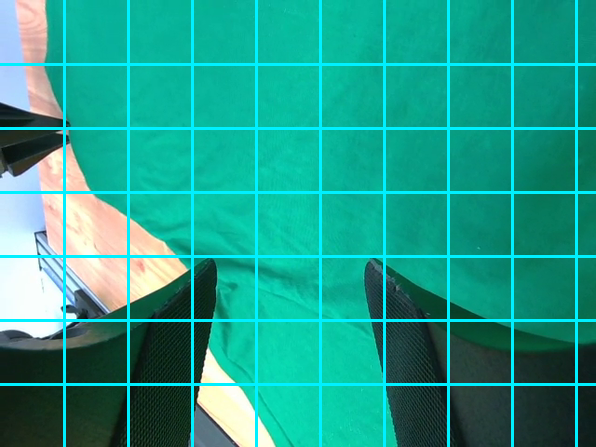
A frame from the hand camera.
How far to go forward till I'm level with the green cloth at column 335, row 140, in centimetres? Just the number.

8.6

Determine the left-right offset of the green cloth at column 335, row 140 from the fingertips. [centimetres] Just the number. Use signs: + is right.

+2.5

